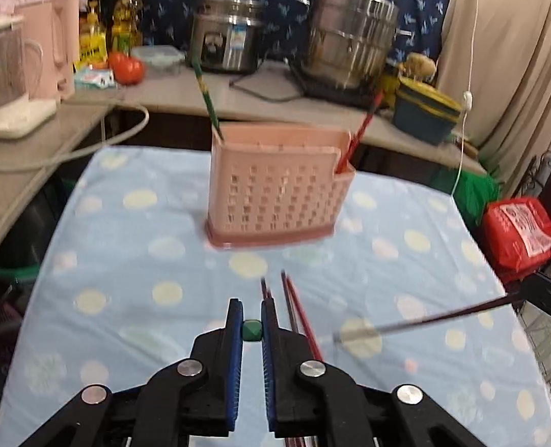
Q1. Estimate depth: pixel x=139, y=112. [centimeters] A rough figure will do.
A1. about 71 centimeters

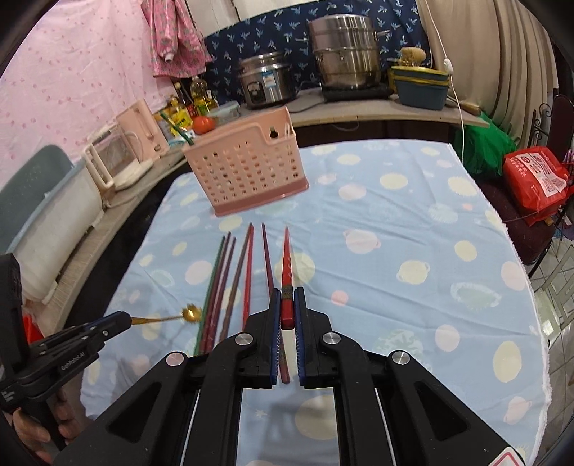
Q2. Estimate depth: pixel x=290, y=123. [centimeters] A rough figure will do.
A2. about 35 centimeters

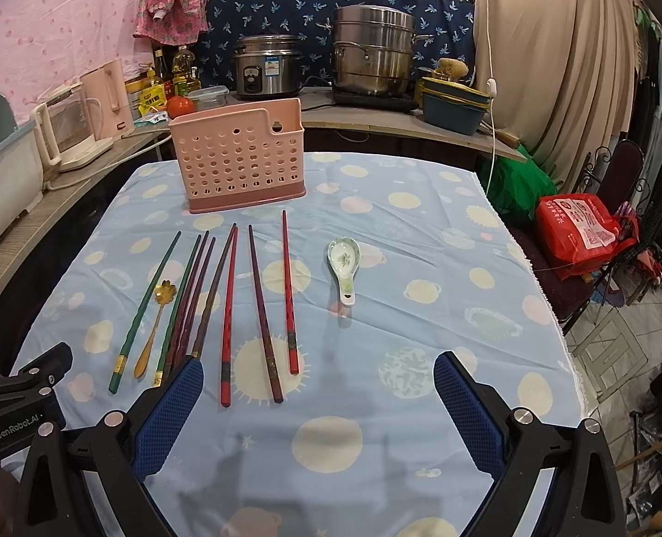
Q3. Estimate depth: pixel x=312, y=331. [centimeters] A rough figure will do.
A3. about 26 centimeters

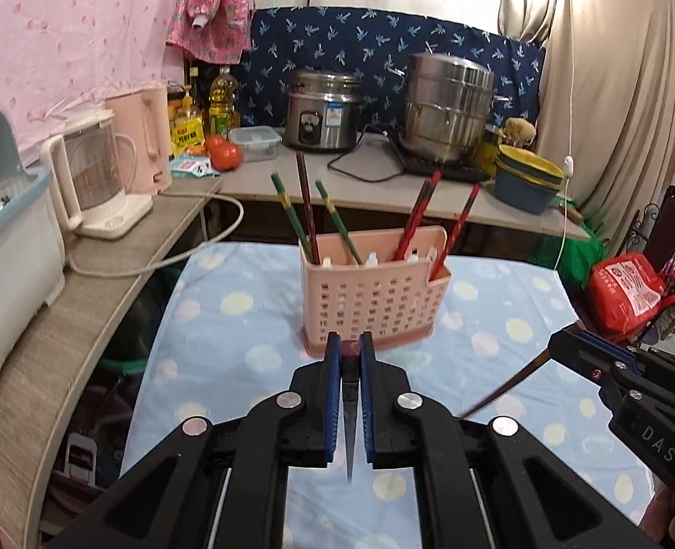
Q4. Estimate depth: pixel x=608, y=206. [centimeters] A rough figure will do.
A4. about 95 centimeters

